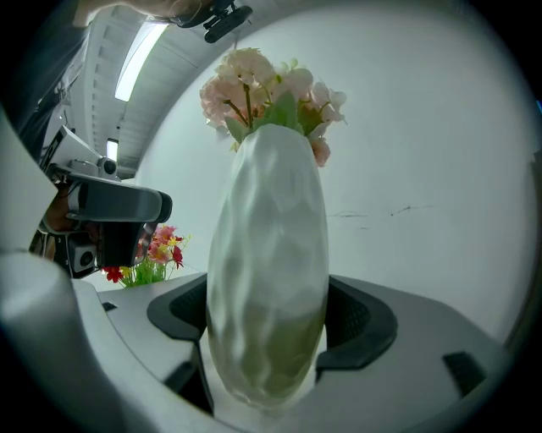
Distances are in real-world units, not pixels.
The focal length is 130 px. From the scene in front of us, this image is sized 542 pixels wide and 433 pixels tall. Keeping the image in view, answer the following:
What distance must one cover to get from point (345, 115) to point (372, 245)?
0.990ft

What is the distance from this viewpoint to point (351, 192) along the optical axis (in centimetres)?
23.7

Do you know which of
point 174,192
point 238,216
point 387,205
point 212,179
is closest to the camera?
point 238,216

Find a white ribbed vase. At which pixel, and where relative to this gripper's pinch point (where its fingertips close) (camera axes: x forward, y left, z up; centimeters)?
[267,280], offset (-5.5, -0.5, 2.5)

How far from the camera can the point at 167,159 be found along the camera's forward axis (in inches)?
29.95

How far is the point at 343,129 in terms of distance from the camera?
0.240m

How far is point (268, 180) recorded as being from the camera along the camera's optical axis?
0.060 m

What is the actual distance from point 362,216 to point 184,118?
3.716 ft

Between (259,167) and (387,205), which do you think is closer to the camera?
(259,167)

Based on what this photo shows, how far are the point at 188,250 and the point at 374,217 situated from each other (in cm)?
71.5

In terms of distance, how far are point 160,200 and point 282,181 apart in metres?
0.094

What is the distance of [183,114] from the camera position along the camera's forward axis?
68.5cm

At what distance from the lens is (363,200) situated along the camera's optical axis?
225 millimetres

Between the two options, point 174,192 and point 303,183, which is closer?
point 303,183

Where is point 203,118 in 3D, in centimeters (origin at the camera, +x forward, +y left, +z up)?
(51.8, 34.8, 49.7)

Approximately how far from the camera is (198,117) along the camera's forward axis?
0.546m

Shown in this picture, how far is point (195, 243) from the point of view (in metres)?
0.511

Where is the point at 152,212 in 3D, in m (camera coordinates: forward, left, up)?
(0.076, 0.090, 0.002)

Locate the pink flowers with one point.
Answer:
(271, 94)
